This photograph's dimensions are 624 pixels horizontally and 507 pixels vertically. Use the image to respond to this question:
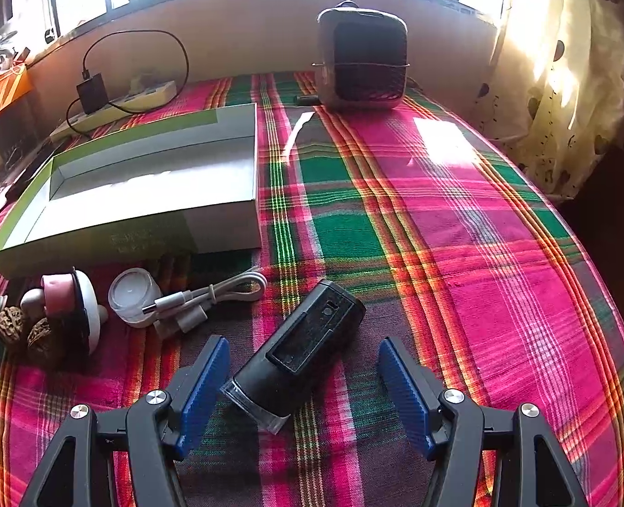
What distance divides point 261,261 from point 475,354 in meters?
0.126

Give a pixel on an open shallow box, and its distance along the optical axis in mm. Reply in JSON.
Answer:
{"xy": [221, 219], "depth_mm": 140}

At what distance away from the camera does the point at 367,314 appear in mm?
135

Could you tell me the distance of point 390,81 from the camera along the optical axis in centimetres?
28.3

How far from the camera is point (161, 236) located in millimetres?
140

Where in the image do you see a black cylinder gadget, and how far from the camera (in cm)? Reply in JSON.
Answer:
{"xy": [299, 351], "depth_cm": 10.6}

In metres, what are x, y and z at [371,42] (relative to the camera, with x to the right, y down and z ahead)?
(0.068, -0.237, 0.244)

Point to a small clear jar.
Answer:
[132, 296]

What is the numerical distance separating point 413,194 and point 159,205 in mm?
191

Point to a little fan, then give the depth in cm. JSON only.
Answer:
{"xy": [361, 56], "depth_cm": 25.4}

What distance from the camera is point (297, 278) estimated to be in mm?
148

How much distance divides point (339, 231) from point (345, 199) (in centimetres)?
3.2

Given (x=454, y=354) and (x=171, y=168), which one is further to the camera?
(x=171, y=168)

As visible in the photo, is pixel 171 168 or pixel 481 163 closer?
pixel 171 168

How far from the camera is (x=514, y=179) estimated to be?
241 mm

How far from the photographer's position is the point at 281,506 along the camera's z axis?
7.5cm

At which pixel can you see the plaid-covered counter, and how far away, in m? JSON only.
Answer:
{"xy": [463, 246], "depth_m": 0.168}

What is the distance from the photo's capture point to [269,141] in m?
0.250

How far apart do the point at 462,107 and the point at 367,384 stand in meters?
0.693

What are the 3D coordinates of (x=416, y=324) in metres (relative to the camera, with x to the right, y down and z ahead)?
(0.053, 0.035, 0.131)

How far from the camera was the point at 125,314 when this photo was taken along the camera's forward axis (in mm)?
113

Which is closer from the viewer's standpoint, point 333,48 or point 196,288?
point 196,288

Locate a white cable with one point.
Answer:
(212,298)
